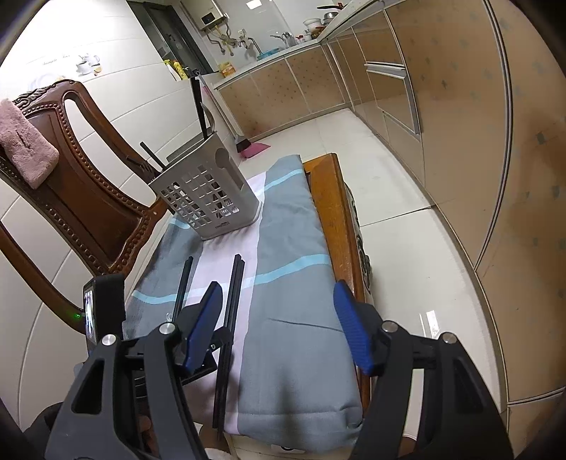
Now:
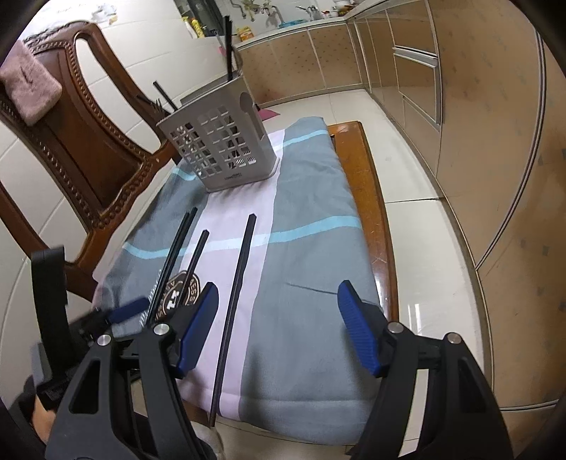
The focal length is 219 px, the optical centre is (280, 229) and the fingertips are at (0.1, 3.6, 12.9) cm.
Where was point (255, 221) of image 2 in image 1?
[243, 265]
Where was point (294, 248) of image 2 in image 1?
[274, 288]
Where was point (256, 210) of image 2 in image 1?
[244, 255]
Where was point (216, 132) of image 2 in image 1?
[200, 189]
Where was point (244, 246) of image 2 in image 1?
[231, 289]
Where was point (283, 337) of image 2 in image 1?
[269, 364]
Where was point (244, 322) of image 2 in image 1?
[238, 353]
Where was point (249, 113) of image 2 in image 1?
[226, 167]
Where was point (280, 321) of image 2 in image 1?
[266, 351]
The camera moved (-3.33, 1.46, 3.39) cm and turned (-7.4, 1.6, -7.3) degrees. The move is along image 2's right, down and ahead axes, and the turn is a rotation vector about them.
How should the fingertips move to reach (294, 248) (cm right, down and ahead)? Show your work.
Match in image 1: (274, 288)
Lens distortion: small
With the camera's turn undone = (274, 288) rotated by (7.4, -1.6, 7.3) degrees = (263, 257)
Shift in x = 263 - 294 = -31 px
Pixels from centre = 263 - 280 = -17 px
Depth = (focal length × move right - pixels from centre × move ahead) / shift = (219 × (-3.33) - (-17) × 3.39) / (-31) = (-729.27 - (-57.63)) / (-31) = -671.64 / (-31) = 21.7 cm
Right of the camera = (x - centre x) × depth / focal length = (294 - 280) × 21.7 / 219 = 1.4 cm
Down from the camera = (y - centre y) × depth / focal length = (248 - 229) × 21.7 / 219 = 1.9 cm
Offset = (right, down, depth) - fingertips = (1.4, 1.9, 21.7) - (0.1, 3.6, 12.9) = (1.3, -1.7, 8.8) cm
Between the fingers? no
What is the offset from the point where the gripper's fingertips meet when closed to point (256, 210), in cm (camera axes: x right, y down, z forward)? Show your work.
Match in image 1: (244, 255)
Lens distortion: too large to triangulate
Depth ≈ 28.2 cm
Right of the camera = (x - centre x) × depth / focal length = (256 - 280) × 28.2 / 219 = -3.1 cm
Down from the camera = (y - centre y) × depth / focal length = (210 - 229) × 28.2 / 219 = -2.4 cm
Offset = (right, down, depth) - fingertips = (-3.1, -2.4, 28.2) - (0.1, 3.6, 12.9) = (-3.2, -6.0, 15.3) cm
Between the fingers? no
